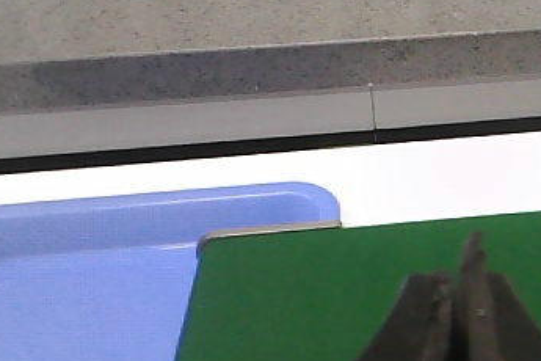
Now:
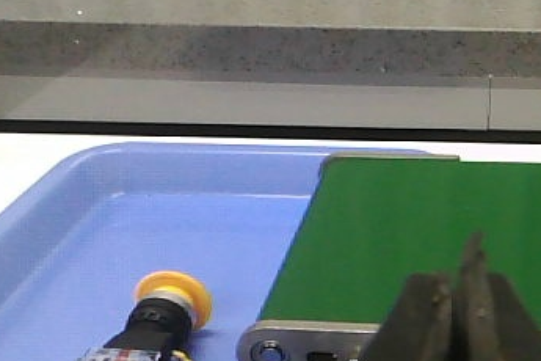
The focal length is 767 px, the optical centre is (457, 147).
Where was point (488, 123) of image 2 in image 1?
[368, 125]
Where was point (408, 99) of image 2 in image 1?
[288, 110]
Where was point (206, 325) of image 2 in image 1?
out of view
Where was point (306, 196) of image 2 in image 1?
[191, 243]
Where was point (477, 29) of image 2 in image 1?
[351, 39]
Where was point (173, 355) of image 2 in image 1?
out of view
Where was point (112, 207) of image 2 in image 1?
out of view
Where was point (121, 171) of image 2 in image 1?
out of view
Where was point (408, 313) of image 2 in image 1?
on the gripper
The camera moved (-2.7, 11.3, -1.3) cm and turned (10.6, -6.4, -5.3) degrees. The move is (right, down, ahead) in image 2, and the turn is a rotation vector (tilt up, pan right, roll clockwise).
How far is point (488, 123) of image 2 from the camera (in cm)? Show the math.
In image 1: (368, 125)
Lens distortion: small
Corrected for the turn = (368, 125) rotated by (-10.6, 6.4, 5.3) degrees = (449, 263)
Shift in y = 263 − 123 = 140 px
Pixels from centre = 263 − 147 = 116 px
Depth = (focal length × move down − pixels from centre × move ahead) ÷ shift = (767 × 11.3 − 116 × (-1.3)) ÷ 140 = (8667.1 − (-150.8)) ÷ 140 = 8817.9 ÷ 140 = 63.0 cm
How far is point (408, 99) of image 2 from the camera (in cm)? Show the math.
In image 1: (288, 110)
Lens distortion: small
Corrected for the turn = (288, 110) rotated by (-10.6, 6.4, 5.3) degrees = (373, 240)
Shift in y = 240 − 99 = 141 px
Pixels from centre = 240 − 147 = 93 px
Depth = (focal length × move down − pixels from centre × move ahead) ÷ shift = (767 × 11.3 − 93 × (-1.3)) ÷ 141 = (8667.1 − (-120.9)) ÷ 141 = 8788 ÷ 141 = 62.3 cm
